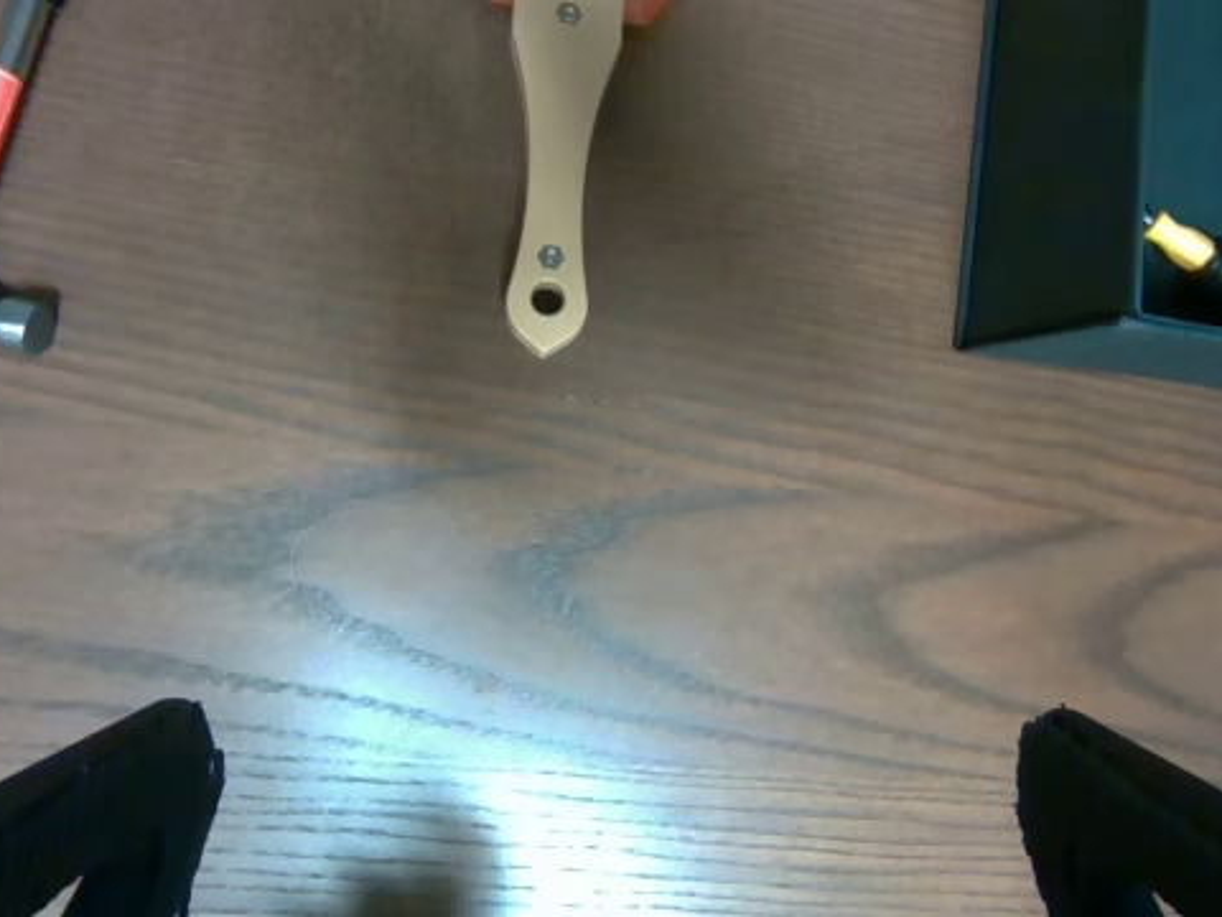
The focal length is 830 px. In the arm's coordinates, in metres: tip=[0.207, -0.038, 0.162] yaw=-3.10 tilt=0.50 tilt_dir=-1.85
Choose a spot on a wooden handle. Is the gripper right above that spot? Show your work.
Wooden handle: pixel (566, 77)
Spot straight below the gripper: (523, 574)
Error right in the image ≈ 0.010 m
Error up in the image ≈ 0.155 m
Image right, in the arm's axes = (cos(yaw), sin(yaw)) = (cos(-3.10), sin(-3.10)) = (-0.999, -0.042)
Image up, in the arm's axes = (-sin(yaw), cos(yaw)) = (0.042, -0.999)
Move = error right × image right + error up × image up = 0.010 × (-0.999, -0.042) + 0.155 × (0.042, -0.999) = (-0.003, -0.155) m
Goal = tip + move = (0.207, -0.038) + (-0.003, -0.155) = (0.204, -0.193) m
Length of the move = √((-0.003)² + (-0.155)²) = 0.155 m
Lined up (within 0.02 m)? 0.155 ≥ 0.02, so no
